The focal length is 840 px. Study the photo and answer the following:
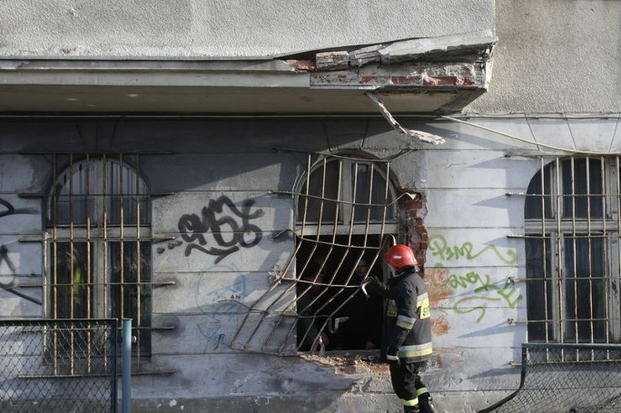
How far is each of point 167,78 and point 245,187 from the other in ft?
4.94

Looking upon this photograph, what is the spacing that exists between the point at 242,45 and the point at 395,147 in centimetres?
187

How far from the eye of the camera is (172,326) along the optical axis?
302 inches

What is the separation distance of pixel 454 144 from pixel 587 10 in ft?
5.92

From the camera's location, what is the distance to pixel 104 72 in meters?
6.56

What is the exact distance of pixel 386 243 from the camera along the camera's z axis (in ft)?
26.5

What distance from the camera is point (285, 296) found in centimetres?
778

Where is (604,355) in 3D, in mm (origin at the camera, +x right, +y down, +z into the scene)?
(2793, 1416, 7941)

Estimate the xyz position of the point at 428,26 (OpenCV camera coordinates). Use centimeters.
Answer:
(97, -149, 697)

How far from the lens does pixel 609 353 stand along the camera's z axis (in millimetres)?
7932

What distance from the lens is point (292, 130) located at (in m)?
7.86

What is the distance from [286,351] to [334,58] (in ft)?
8.99

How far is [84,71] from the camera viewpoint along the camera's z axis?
6.56m

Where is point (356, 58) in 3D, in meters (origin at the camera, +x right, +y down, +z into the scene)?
(0.36, -1.18, 6.70)

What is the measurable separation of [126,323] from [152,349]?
162cm

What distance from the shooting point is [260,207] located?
7778 millimetres

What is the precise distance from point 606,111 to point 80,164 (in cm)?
497

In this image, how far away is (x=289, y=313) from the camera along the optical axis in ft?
25.4

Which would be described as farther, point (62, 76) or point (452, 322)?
point (452, 322)

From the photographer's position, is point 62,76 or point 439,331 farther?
point 439,331
